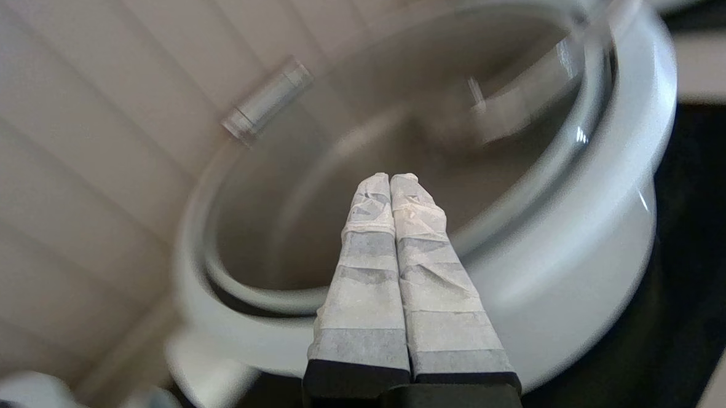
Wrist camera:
### How far back from the spot at [254, 244] is the spot at [59, 282] along the optical axis?
2.6 inches

### Would you say the spot at [647, 386] is behind the spot at [277, 222], depth-wise, from the camera's view? Write 1 for yes and 0 for no.
0

### Find which of the spot at [79, 5] and the spot at [149, 131] lies farther from the camera.
the spot at [149, 131]

